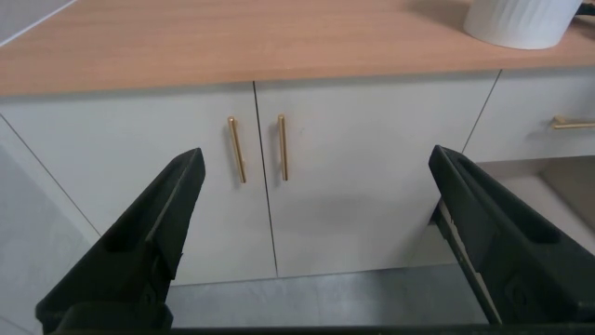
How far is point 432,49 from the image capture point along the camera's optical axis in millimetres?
480

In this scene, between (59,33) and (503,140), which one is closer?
(59,33)

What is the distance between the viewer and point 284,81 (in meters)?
0.458

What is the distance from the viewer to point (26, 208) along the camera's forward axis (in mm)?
544

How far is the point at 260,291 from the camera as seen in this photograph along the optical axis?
38.45 inches

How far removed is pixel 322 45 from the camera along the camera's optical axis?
1.577 ft

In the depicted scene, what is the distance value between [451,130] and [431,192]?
18.1 cm

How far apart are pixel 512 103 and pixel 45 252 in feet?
3.022

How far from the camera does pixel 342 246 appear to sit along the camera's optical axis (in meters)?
0.826

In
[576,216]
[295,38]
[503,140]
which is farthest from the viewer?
[576,216]

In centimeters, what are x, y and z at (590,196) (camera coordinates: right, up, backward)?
(69.9, -6.3, -70.9)

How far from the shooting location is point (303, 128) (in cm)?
52.8

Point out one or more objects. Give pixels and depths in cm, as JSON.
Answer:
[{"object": "cabinet doors", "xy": [259, 177], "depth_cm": 60.4}]

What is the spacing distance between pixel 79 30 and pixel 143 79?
0.227 m

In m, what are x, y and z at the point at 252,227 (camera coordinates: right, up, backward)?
(-0.102, -0.135, -0.721)

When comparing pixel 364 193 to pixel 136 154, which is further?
pixel 364 193

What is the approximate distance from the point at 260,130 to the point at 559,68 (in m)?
0.510

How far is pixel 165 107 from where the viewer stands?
469 millimetres
